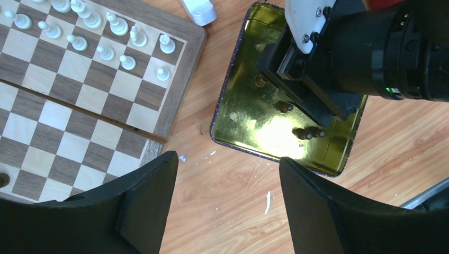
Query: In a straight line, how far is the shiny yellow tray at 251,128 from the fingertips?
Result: 17.1 cm
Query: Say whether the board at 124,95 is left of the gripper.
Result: yes
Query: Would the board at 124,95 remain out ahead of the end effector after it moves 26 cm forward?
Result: no
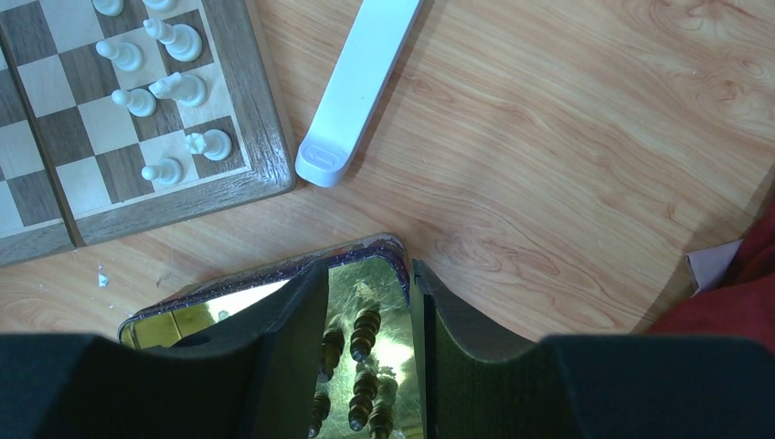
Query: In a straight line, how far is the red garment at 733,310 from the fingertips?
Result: 20.5 cm
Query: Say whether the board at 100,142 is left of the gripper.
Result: yes
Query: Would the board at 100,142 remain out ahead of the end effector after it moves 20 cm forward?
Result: no
